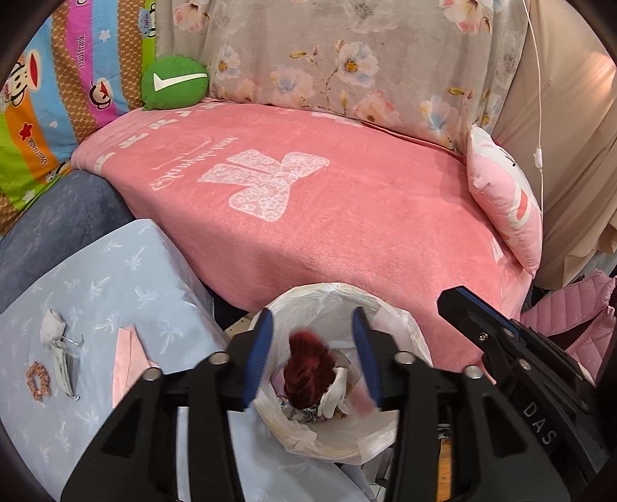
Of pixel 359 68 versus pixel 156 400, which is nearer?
pixel 156 400

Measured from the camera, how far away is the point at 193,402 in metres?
0.055

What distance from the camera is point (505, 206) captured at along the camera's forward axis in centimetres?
42.9

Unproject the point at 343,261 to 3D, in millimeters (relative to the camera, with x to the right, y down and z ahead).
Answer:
(45, 13, 358)

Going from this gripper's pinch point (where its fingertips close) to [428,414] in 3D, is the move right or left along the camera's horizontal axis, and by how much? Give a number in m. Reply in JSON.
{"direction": "right", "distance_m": 0.032}

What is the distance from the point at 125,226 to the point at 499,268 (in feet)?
3.152

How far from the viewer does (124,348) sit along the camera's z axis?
0.786ft

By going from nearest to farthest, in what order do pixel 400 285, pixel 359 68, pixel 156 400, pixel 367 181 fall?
pixel 156 400 → pixel 400 285 → pixel 367 181 → pixel 359 68

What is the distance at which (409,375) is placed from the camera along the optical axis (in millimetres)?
65

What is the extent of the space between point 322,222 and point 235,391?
1.186 ft

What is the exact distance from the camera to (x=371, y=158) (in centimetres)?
59.7

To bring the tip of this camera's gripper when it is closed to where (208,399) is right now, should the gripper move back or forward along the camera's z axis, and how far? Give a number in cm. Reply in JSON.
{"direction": "back", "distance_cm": 7.3}

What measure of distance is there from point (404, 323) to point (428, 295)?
0.197ft

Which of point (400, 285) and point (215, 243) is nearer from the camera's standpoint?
point (400, 285)

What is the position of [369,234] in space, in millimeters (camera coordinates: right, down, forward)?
(97, -31, 406)

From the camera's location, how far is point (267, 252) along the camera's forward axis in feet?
1.236

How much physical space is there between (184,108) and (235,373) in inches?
44.69

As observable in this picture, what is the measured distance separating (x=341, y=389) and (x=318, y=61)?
98.6 cm

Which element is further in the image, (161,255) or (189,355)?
(161,255)

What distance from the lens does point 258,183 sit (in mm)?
456

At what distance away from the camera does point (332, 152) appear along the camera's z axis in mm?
593

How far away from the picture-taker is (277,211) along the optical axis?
407mm

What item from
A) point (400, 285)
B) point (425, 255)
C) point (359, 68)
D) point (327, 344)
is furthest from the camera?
point (359, 68)

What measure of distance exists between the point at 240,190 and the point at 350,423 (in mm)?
491

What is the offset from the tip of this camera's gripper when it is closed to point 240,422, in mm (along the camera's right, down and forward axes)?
(-87, 166, 88)

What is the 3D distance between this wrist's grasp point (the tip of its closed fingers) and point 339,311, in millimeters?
263

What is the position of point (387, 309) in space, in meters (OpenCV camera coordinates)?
(0.110, 0.085, 0.337)
